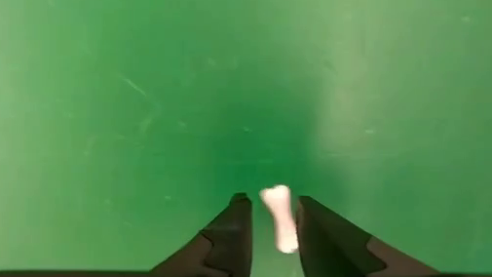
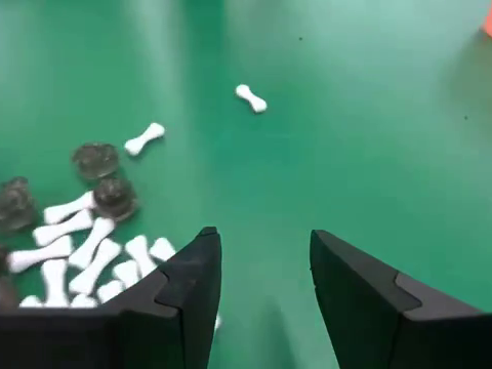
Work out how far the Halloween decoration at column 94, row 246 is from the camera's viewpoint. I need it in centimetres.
14.5 centimetres from the camera.

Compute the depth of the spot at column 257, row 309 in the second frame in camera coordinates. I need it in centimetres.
13.7 centimetres from the camera.

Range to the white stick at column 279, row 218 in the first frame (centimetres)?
13.3 centimetres, roughly.

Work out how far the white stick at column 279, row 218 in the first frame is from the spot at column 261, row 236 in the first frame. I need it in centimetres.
Close to 1.2 centimetres.

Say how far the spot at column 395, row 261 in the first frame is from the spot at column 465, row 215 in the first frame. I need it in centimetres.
About 10.0 centimetres, straight-line.

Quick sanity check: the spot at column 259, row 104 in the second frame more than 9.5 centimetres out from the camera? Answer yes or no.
yes

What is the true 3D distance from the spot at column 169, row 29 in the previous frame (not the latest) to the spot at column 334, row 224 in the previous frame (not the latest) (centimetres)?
Around 9.2 centimetres.

